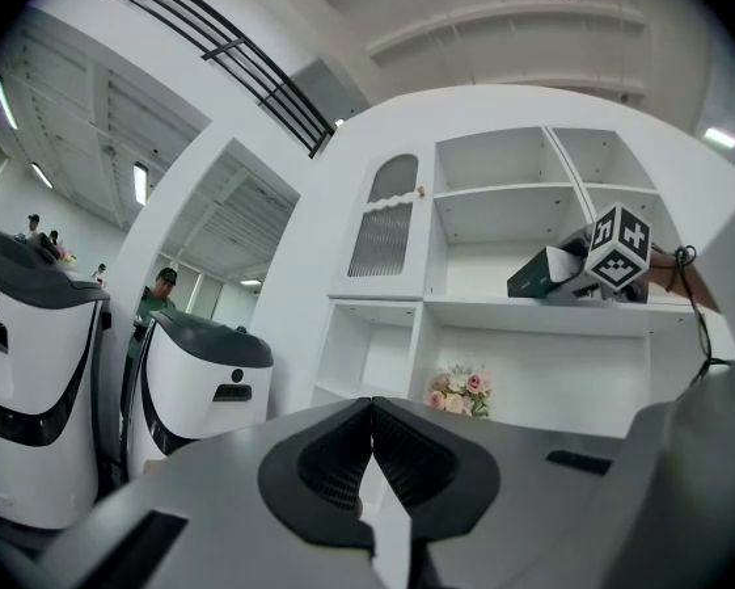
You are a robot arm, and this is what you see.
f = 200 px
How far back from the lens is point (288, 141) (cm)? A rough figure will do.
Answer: The camera is 154 centimetres from point (288, 141).
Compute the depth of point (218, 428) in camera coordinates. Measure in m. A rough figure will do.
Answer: It's roughly 0.54 metres from the lens.
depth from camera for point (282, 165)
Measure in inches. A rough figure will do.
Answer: Around 60 inches.
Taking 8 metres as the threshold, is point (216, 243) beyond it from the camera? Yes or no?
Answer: no
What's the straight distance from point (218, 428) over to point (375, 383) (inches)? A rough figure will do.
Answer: Around 24 inches.
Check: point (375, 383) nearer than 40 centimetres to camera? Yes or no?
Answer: no
